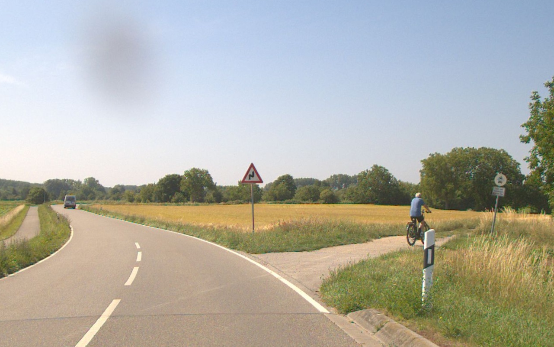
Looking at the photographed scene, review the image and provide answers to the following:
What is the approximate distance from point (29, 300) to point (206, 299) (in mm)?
2997

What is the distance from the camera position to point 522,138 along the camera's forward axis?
168ft

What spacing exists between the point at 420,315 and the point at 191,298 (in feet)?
13.4

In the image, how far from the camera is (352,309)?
963cm

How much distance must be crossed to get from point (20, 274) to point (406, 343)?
12.1 m

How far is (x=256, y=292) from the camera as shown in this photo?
1179 centimetres

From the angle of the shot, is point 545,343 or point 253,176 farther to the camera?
point 253,176

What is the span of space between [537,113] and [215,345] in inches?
1877

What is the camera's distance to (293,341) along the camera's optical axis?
25.1ft

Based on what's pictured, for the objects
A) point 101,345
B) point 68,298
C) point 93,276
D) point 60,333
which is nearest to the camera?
point 101,345

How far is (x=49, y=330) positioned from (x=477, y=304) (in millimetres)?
5543

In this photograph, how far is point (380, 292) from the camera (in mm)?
10196

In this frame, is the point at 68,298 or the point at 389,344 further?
the point at 68,298

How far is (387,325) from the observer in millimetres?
8219

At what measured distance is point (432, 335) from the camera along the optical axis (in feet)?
24.2

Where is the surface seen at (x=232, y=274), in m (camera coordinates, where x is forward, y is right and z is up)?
(14.84, -0.95, -2.06)

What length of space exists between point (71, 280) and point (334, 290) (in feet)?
20.4

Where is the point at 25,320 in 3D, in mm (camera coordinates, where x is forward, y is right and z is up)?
(9310, -3420, -1900)

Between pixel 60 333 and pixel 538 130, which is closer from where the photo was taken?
pixel 60 333

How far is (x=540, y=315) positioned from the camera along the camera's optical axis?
884cm

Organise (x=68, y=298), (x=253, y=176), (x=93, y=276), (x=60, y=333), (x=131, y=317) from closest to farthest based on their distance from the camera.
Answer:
(x=60, y=333)
(x=131, y=317)
(x=68, y=298)
(x=93, y=276)
(x=253, y=176)

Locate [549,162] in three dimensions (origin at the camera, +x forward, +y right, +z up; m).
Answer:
(46.08, 17.60, 0.64)

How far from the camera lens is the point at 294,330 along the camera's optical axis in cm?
826
